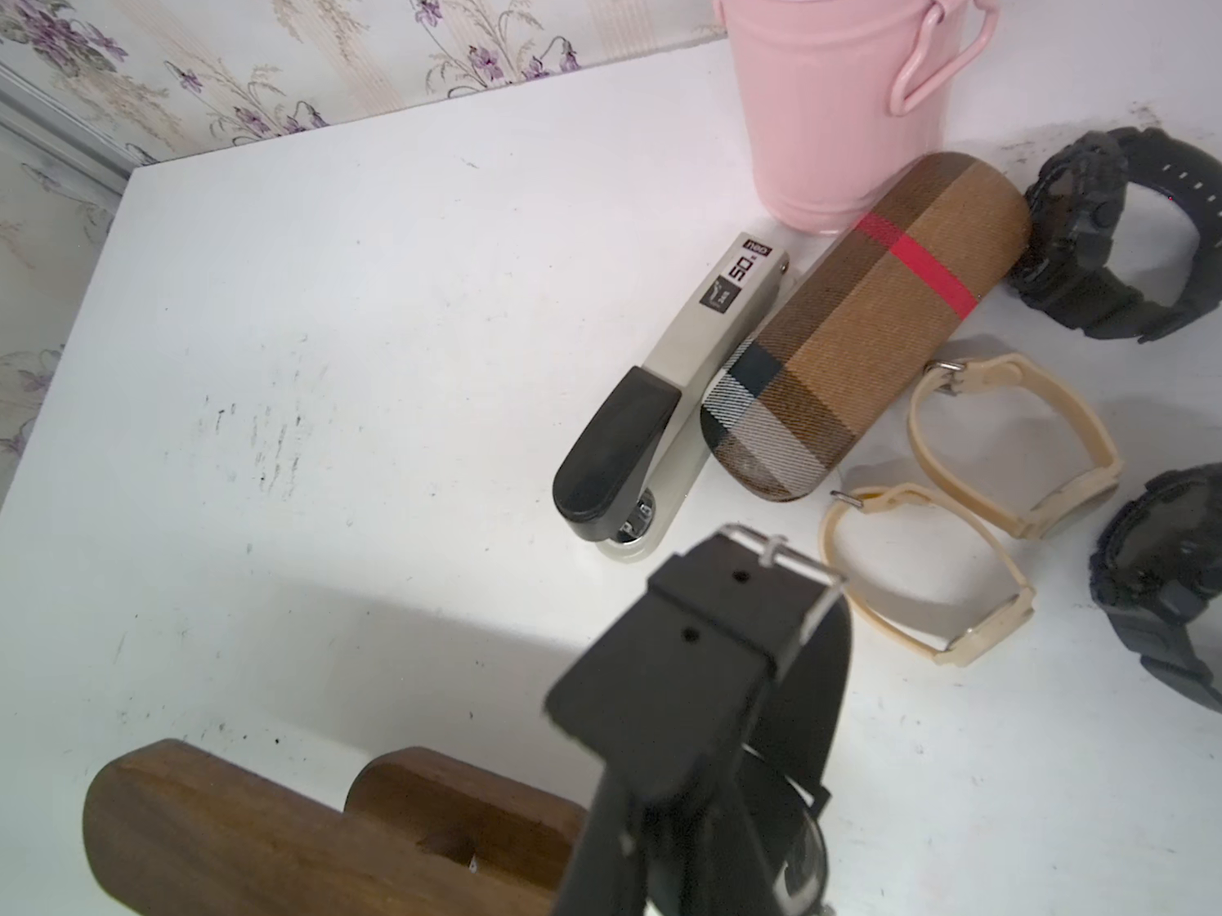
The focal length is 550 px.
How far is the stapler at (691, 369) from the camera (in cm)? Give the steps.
Physical span ≈ 14.3 cm
Edge pixels: (587, 539), (769, 245)
Span in pixels = √((769 − 587)² + (539 − 245)²) = 346 px
Depth = focal length × physical span / span in pixels = 550 × 14.3 / 346 = 22.7 cm
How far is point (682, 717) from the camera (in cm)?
7.6
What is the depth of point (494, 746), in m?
0.256
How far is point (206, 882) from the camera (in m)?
0.186
